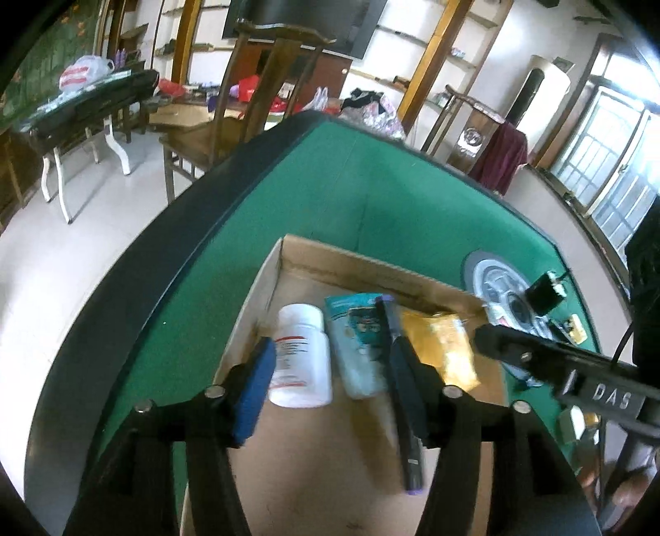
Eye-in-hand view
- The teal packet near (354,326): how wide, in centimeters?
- 2.9 centimeters
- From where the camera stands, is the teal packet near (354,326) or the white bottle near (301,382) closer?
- The white bottle
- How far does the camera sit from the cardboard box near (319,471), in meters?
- 0.111 meters
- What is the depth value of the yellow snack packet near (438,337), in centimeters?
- 16.0 centimeters
